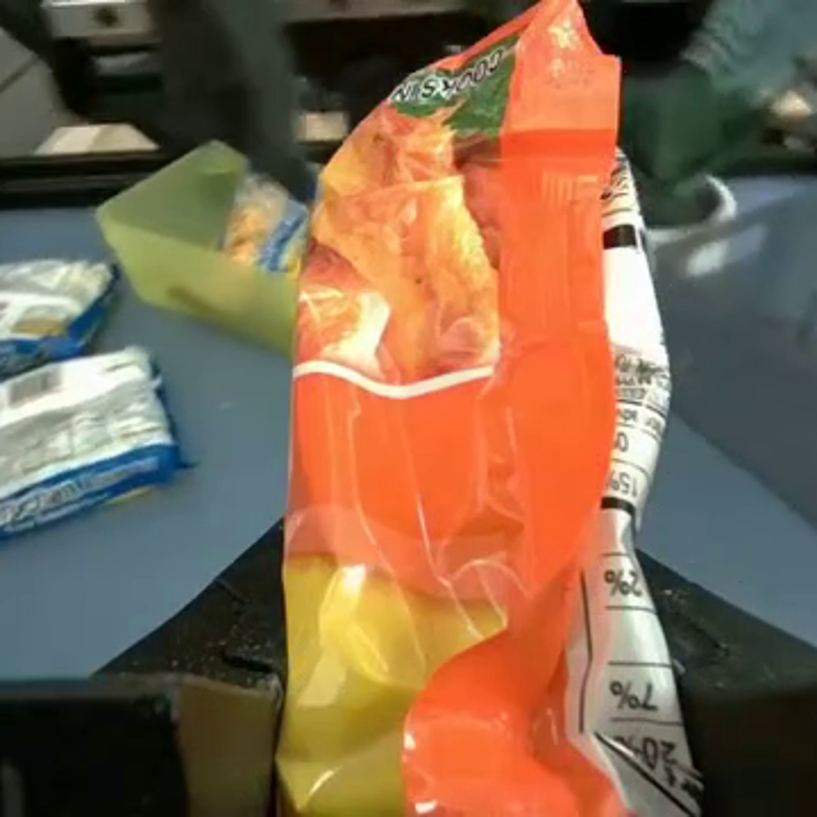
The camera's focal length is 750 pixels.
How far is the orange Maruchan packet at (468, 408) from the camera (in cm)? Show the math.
True span ≈ 3.1 cm
Endpoints: (292, 410), (612, 407)
Span in the image = √((612 - 292)² + (410 - 407)²) = 320 px
Distance = focal length × true span / span in the image = 750 × 3.1 / 320 = 7.3 cm
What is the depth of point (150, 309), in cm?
52.4
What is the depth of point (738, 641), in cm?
6.3
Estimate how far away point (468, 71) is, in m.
0.087
